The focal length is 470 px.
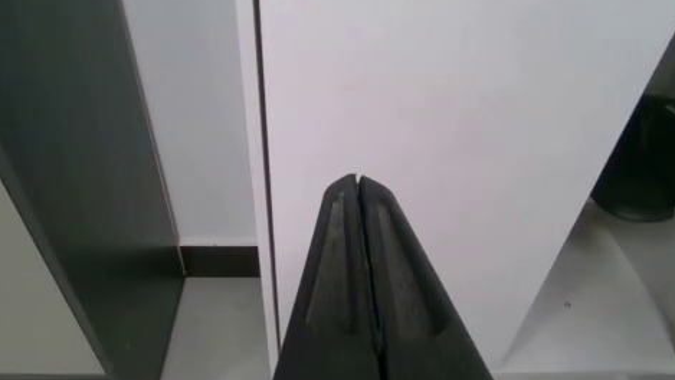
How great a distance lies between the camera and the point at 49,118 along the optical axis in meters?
0.425

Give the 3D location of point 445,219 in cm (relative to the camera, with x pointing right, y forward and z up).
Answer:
(9.2, 41.6, -2.6)

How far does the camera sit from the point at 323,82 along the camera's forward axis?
32.7 cm

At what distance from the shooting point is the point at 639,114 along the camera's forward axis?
563 mm

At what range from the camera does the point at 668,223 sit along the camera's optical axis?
66.6 centimetres

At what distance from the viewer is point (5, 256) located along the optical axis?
1.390 ft

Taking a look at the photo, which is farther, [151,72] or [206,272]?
[206,272]

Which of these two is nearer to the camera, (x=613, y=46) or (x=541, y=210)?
(x=613, y=46)

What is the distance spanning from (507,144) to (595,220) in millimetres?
517

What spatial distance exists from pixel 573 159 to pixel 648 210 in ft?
0.518

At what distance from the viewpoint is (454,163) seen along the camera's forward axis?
378mm

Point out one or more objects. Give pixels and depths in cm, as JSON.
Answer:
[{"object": "closed door", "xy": [467, 89], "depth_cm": 33.7}, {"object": "black slippers", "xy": [674, 163], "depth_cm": 52.5}]

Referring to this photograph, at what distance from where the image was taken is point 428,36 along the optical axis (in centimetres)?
31.1

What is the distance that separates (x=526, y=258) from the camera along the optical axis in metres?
0.453

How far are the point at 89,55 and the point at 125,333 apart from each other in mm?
345

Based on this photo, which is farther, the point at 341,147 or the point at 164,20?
the point at 164,20

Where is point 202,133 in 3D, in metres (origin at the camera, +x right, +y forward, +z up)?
(-0.200, 0.697, 0.083)

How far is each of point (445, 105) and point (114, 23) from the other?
430 millimetres
